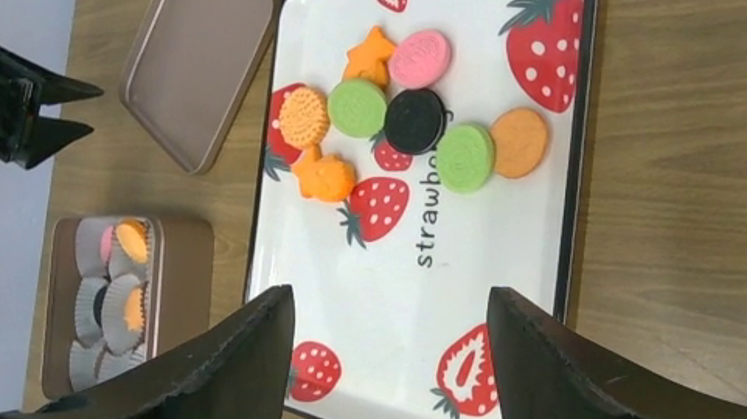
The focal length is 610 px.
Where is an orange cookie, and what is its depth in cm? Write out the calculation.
Pixel: (521, 132)
Endpoints: (518, 109), (524, 175)
Size in pixels = √((524 - 518)² + (175 - 109)²) = 66 px
Real size ≈ 4.1 cm
Distance from the camera = focal length · real size / size in pixels = 610 · 4.1 / 66 = 37.9 cm
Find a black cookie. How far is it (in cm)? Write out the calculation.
Pixel: (413, 117)
Endpoints: (414, 90), (414, 154)
Size in pixels = 154 - 90 = 64 px
Real size ≈ 4.3 cm
Distance from the camera = focal length · real size / size in pixels = 610 · 4.3 / 64 = 41.0 cm
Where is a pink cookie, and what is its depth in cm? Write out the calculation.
Pixel: (421, 58)
Endpoints: (398, 82), (443, 37)
Size in pixels = √((443 - 398)² + (82 - 37)²) = 64 px
Real size ≈ 4.2 cm
Distance from the camera = focal length · real size / size in pixels = 610 · 4.2 / 64 = 40.0 cm
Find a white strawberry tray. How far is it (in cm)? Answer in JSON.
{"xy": [390, 270], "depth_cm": 42.6}
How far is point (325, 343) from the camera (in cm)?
45.7
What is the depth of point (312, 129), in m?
0.465
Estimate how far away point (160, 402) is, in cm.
7.5
